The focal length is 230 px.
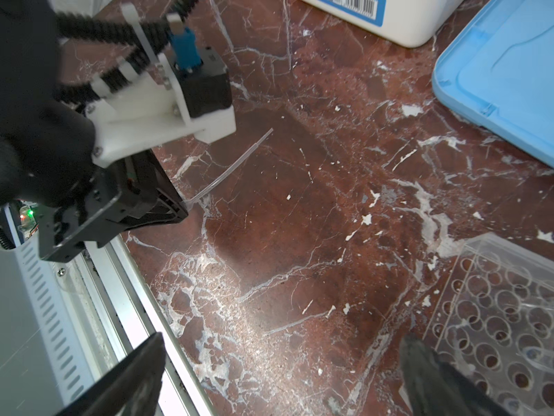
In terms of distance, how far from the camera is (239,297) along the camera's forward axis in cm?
23.8

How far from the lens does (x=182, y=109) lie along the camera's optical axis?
144mm

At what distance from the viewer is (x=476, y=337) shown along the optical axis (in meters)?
0.186

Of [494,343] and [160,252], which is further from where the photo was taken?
[160,252]

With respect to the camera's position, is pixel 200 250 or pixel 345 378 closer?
pixel 345 378

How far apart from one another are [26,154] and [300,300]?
0.211 m

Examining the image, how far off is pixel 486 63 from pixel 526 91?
4.6 centimetres

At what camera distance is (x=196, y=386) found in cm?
22.4

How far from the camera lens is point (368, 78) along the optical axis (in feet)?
0.901

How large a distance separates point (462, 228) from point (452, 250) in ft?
0.070

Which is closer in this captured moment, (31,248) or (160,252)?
(160,252)

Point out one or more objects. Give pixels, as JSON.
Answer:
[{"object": "clear honeycomb-holed rack", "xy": [517, 324]}]

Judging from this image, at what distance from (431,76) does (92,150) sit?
305 mm

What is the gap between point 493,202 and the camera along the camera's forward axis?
0.690 feet

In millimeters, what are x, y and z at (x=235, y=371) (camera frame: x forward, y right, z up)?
(220, -39, -144)

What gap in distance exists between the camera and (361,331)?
206mm

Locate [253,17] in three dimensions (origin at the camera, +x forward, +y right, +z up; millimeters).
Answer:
(347, -34, 263)

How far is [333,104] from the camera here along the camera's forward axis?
0.276m
